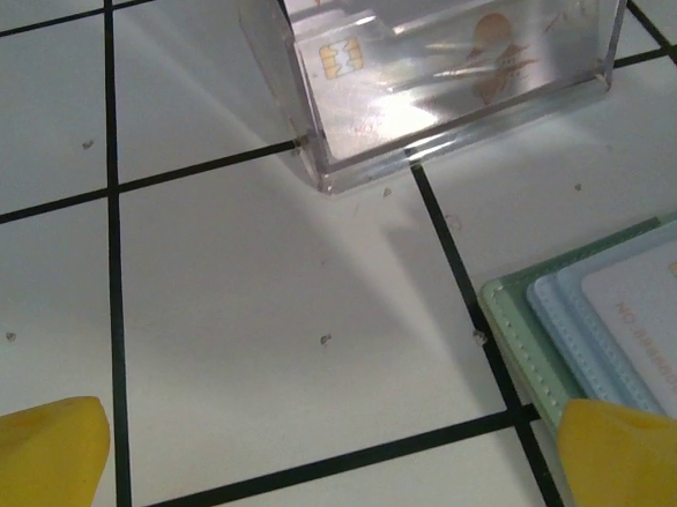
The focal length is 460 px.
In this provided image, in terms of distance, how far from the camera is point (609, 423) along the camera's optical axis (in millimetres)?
81

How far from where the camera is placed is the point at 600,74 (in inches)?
5.99

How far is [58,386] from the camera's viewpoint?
0.124m

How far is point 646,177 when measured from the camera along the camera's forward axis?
0.461ft

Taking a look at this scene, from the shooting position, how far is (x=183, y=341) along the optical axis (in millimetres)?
127

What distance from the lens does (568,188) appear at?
0.141m

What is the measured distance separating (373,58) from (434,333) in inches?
3.06

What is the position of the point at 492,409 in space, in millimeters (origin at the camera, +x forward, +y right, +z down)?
(114, 38, 39)

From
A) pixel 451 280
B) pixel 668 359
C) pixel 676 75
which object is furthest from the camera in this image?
pixel 676 75

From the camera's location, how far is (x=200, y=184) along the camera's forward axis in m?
0.151

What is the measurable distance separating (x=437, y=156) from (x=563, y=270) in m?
0.053

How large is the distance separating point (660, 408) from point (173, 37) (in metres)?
0.203

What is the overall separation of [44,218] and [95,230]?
2.0 centimetres

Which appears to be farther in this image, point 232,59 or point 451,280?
point 232,59

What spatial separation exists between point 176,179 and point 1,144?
0.243 feet

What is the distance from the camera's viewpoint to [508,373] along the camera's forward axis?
11.7 cm

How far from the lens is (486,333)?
12.3 centimetres

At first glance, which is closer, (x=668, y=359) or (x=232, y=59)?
(x=668, y=359)

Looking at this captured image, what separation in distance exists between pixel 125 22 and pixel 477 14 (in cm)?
14.8

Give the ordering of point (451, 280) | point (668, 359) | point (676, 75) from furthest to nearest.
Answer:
point (676, 75) → point (451, 280) → point (668, 359)

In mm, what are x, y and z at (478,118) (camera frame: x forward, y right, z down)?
(147, 45, -43)

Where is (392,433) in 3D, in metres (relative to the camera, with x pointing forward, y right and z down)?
(0.113, 0.013, 0.045)
